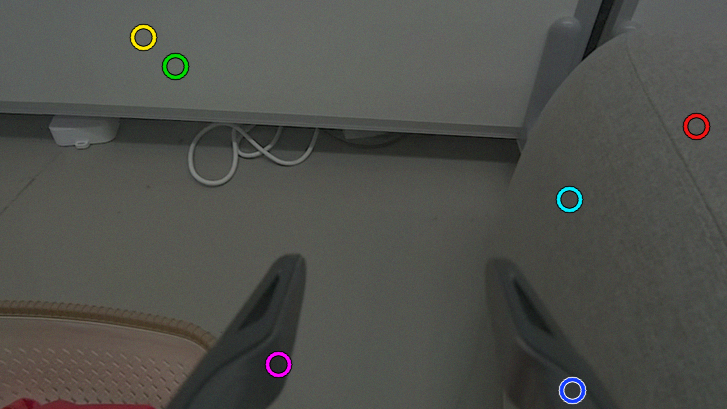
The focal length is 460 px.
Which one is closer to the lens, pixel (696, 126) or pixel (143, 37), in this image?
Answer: pixel (696, 126)
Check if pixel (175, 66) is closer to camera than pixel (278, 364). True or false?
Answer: False
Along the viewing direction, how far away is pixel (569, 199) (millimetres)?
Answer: 271
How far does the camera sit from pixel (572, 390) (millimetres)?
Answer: 65
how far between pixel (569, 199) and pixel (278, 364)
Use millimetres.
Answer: 236
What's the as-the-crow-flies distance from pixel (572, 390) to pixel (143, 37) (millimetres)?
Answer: 702
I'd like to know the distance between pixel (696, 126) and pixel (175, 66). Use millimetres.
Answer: 631
